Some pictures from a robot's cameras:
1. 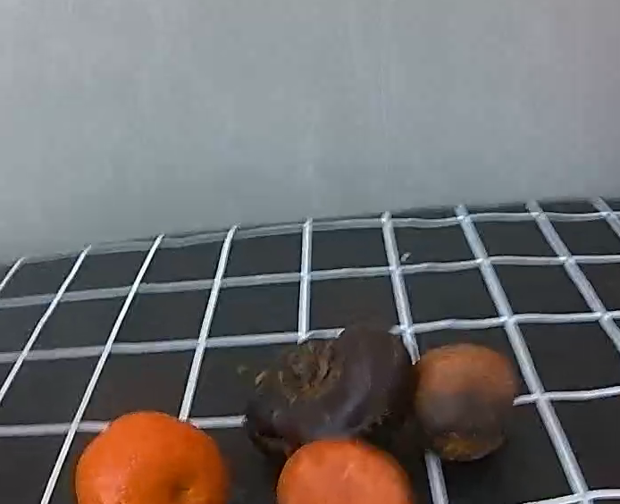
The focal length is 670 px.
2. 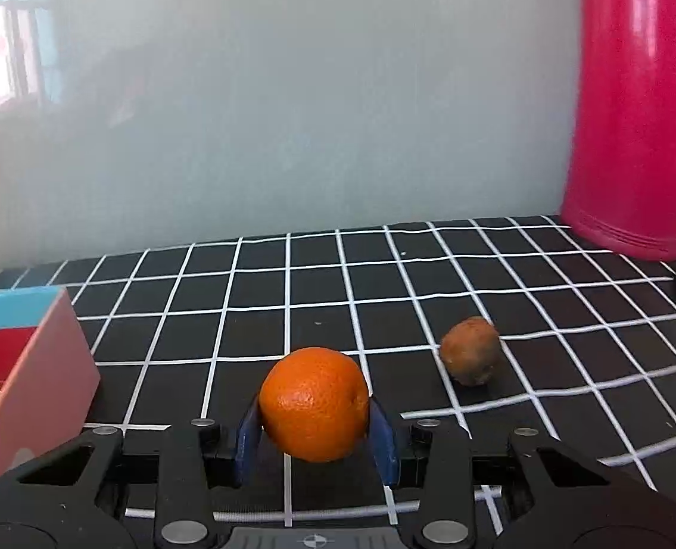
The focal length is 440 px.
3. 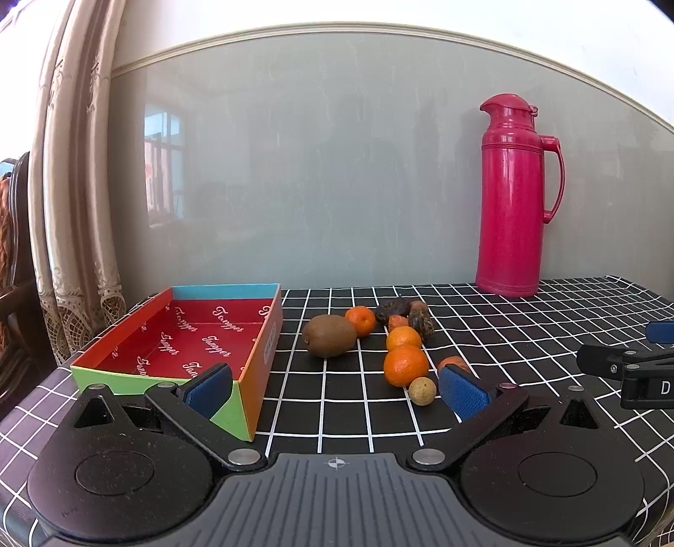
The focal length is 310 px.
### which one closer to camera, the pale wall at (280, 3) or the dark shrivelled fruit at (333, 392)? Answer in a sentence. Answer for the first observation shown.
The dark shrivelled fruit is the nearer one.

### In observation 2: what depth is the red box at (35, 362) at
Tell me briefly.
14.3 cm, roughly.

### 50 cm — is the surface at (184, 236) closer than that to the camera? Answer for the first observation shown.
yes

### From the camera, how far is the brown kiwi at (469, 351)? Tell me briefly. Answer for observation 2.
Looks like 19.2 cm.

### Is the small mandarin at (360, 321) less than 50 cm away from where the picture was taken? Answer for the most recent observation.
yes

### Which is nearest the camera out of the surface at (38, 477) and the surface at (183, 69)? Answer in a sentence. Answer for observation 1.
The surface at (38, 477) is nearer the lens.

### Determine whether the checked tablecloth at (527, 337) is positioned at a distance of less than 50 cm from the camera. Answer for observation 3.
yes

